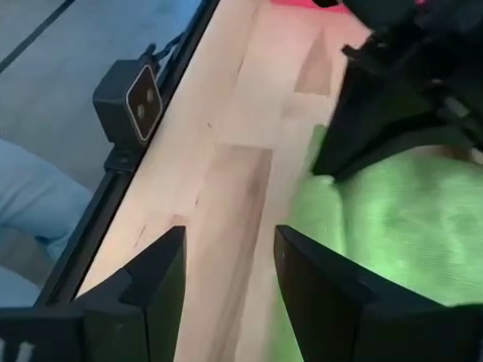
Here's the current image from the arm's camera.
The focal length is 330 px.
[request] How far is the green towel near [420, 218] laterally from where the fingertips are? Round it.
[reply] 5 in to the right
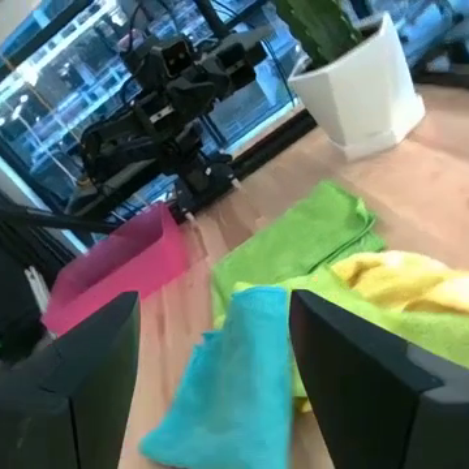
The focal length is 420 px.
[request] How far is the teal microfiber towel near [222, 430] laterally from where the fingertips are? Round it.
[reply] 1 in to the right
